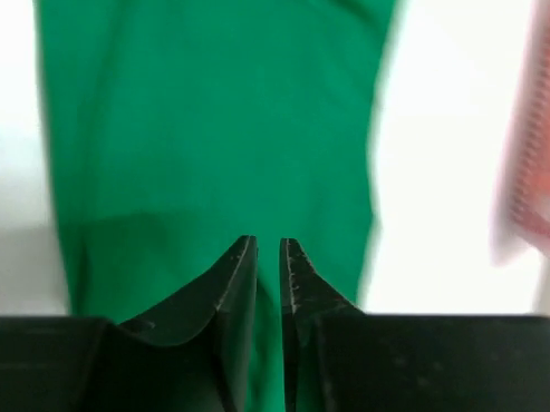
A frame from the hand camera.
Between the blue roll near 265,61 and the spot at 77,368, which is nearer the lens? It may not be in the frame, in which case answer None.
None
Is the spot at 83,68 or the spot at 542,1 the nearer one?
That would be the spot at 83,68.
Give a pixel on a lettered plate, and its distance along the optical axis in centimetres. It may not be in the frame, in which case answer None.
None
Give the depth of the shirt near 213,94 relative to the camera. (Unit: centimetres)
It may not be in the frame, in which case answer None.
Approximately 21.0 centimetres.
From where the camera stands, is the spot at 407,323 or the spot at 205,81 closer?
Going with the spot at 407,323.
